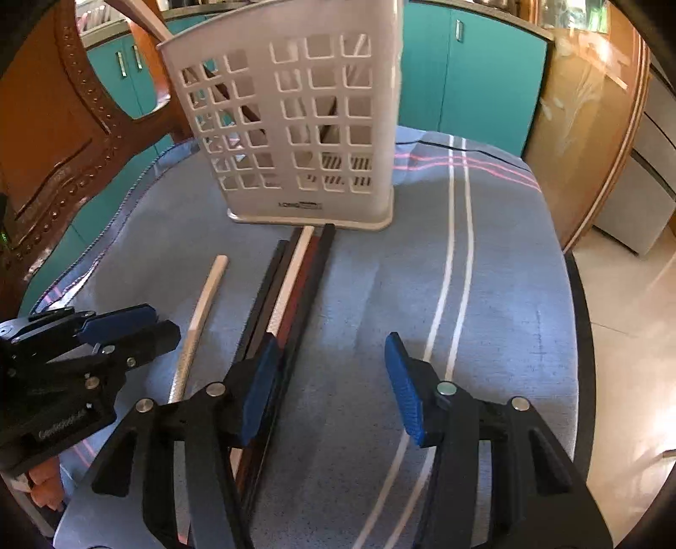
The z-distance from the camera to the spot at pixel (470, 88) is 0.766 m.
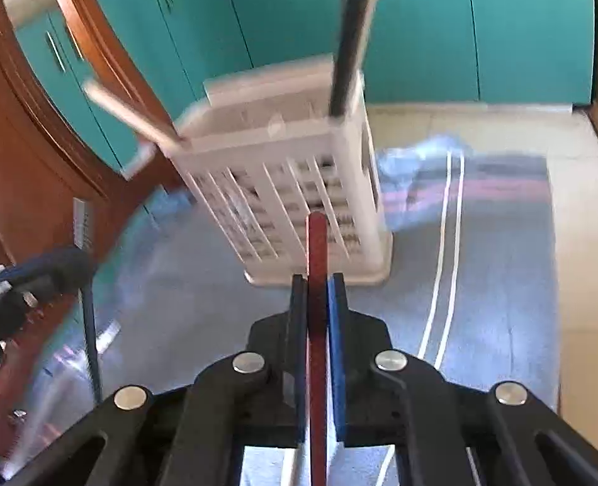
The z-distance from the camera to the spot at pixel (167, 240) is 0.413 m.
